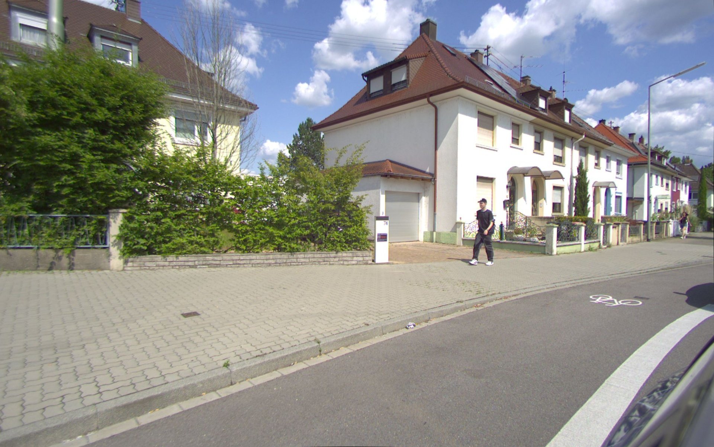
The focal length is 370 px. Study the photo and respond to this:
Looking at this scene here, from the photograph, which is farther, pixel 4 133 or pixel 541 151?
pixel 541 151

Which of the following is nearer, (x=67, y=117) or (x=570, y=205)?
(x=67, y=117)

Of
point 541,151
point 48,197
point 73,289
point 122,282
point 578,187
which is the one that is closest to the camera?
point 73,289

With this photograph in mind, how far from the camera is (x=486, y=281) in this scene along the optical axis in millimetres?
7821

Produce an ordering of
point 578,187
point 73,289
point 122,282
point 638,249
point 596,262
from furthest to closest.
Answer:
point 578,187 → point 638,249 → point 596,262 → point 122,282 → point 73,289

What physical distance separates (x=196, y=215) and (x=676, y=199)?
2185 inches

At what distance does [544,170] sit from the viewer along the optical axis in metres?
18.4

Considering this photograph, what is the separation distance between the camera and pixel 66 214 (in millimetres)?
8027

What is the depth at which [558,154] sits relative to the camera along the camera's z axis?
72.8 feet

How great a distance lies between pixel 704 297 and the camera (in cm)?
691

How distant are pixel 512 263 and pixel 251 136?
31.9 feet

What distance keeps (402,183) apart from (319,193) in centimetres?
748

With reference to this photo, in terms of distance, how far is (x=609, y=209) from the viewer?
28853 mm

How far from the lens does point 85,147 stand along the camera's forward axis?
7.55m

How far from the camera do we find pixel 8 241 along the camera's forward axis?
7632 millimetres

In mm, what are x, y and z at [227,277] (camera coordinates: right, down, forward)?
(-2392, 1078, 7072)

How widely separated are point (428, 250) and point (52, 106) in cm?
1060

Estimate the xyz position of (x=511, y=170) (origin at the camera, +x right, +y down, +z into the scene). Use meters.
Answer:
(7.78, -2.32, 18.08)

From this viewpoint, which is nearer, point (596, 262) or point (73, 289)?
point (73, 289)

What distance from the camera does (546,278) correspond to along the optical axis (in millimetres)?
8504

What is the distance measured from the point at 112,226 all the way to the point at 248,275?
314 cm

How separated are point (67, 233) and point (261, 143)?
21.6 feet

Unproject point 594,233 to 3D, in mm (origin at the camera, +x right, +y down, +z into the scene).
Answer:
(9697, 553, 14770)
